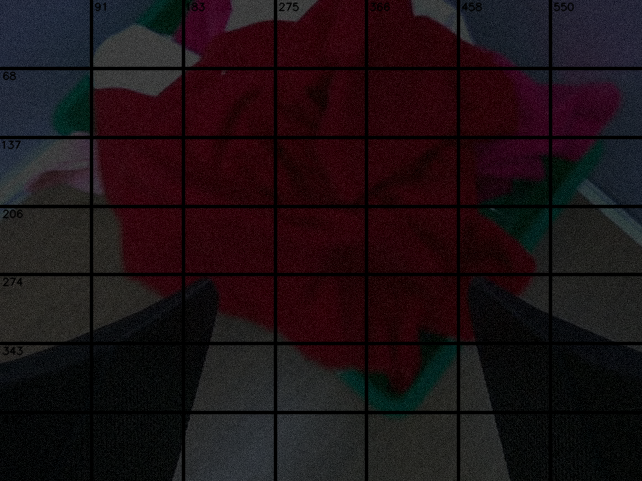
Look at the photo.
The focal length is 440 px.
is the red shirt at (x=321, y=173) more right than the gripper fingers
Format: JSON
{"value": false}
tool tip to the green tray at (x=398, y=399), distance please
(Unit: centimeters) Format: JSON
{"value_cm": 16.4}
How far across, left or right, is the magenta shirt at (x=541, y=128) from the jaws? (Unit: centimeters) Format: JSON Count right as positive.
{"right_cm": 13.1}
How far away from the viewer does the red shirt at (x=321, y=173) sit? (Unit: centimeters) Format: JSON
{"value_cm": 23.8}
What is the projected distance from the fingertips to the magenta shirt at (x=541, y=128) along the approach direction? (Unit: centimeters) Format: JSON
{"value_cm": 15.6}
